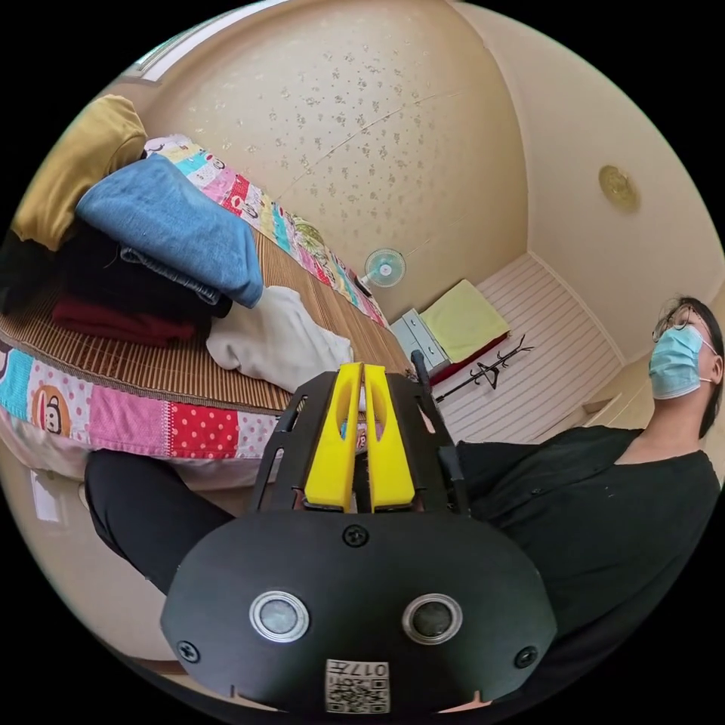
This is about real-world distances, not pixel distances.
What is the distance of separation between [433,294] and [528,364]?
6.403 feet

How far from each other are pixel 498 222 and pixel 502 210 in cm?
21.3

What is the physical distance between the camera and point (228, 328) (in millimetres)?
385

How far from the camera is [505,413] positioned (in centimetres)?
289.6

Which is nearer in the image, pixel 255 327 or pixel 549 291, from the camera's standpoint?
pixel 255 327

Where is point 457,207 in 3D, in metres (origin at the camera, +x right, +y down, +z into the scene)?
(1.152, -2.042, 2.050)

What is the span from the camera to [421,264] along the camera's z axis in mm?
2718

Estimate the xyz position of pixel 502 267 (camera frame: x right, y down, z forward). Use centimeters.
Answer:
(260.2, -195.2, 326.3)

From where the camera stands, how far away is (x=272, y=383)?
50.1cm

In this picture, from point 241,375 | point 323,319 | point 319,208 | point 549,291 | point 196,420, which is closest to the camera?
point 196,420

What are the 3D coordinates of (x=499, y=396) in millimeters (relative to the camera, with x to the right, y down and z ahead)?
(2133, 410, 2978)

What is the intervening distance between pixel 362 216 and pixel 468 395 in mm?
2954

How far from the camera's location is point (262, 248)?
850mm

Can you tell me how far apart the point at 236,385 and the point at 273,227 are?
1.27 m

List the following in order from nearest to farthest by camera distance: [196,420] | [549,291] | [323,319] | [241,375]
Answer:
[196,420] → [241,375] → [323,319] → [549,291]

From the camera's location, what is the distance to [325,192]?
154.9 centimetres

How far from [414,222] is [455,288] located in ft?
4.94

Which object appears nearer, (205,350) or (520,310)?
(205,350)

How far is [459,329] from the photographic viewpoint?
10.162 feet

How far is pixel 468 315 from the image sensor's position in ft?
10.09

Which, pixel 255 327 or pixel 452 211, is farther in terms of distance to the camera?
pixel 452 211

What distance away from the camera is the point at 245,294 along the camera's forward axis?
0.30m

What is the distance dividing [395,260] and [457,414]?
2523 mm
